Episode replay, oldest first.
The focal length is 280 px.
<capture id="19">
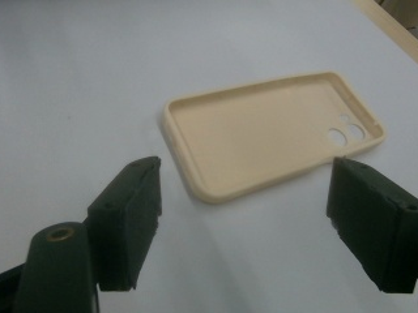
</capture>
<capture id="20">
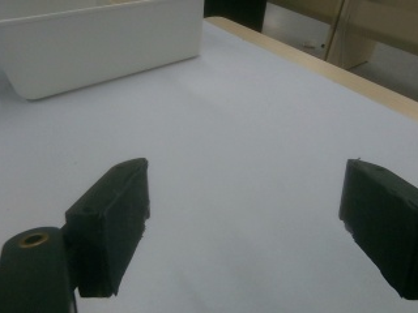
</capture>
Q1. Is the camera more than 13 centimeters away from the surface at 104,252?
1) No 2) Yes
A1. 1)

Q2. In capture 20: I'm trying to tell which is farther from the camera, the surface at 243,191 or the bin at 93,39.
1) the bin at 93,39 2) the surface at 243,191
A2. 1)

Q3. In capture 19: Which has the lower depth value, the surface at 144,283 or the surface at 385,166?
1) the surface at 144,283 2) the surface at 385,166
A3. 1)

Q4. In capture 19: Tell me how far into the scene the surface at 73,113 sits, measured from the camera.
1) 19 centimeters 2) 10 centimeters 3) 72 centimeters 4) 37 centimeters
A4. 1)

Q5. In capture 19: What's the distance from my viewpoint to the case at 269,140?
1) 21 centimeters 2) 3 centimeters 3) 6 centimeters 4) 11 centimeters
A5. 1)

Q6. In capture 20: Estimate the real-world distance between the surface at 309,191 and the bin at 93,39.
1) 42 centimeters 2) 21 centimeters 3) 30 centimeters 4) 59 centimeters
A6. 3)

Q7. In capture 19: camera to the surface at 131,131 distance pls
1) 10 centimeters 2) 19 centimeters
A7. 2)

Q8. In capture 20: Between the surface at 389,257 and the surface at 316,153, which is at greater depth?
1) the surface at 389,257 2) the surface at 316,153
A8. 2)

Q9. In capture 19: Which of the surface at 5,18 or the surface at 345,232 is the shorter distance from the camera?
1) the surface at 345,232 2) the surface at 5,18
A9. 1)

